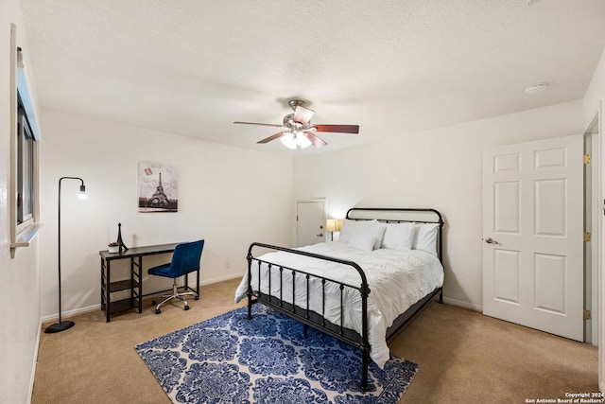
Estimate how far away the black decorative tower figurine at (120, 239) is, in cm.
332.3
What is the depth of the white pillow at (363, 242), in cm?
364.3
